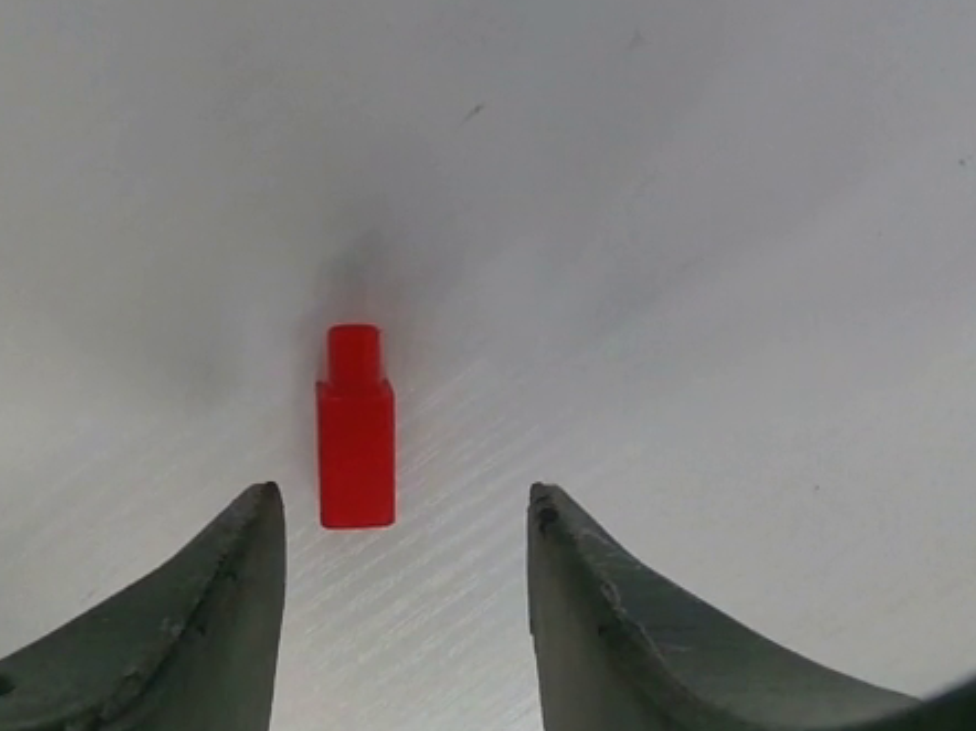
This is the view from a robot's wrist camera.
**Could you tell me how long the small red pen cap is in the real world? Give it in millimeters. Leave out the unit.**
34

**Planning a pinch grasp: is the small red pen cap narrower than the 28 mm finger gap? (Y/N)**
Y

